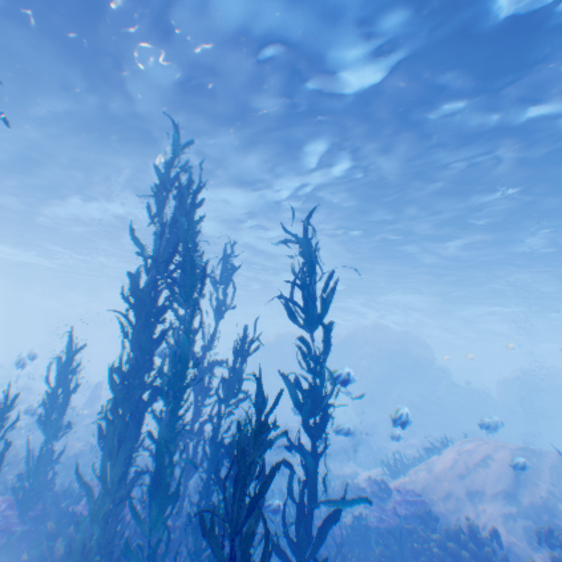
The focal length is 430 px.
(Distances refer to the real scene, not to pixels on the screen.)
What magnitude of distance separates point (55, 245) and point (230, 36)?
89.6 feet

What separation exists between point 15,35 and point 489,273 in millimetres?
26738

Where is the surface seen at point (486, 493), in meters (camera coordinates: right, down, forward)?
(5.46, 5.59, 11.66)

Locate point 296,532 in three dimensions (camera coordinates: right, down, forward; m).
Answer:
(0.24, 3.79, 6.70)

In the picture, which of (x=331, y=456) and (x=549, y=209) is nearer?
(x=549, y=209)

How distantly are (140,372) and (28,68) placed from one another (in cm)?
1077

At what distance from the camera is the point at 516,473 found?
11943mm

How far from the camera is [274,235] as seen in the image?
24.7 metres

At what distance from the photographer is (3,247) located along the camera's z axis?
1376 inches

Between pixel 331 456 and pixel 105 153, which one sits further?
pixel 331 456

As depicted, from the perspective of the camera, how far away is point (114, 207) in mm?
23073

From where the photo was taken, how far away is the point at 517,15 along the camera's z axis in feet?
29.4

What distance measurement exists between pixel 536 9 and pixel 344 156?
24.1 ft

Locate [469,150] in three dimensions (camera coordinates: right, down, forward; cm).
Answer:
(636, -443, 1416)

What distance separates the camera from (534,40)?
9.55m

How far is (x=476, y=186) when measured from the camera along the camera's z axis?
16.5m

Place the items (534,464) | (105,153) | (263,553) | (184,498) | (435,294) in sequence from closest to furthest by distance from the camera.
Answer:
(263,553) → (184,498) → (534,464) → (105,153) → (435,294)

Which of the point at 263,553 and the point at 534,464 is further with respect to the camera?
the point at 534,464

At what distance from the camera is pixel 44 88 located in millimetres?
13250

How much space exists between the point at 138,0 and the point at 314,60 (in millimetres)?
4465

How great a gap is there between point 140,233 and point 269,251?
836 centimetres

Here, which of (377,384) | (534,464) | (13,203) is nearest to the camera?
(534,464)

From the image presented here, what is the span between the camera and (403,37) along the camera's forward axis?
9.85m
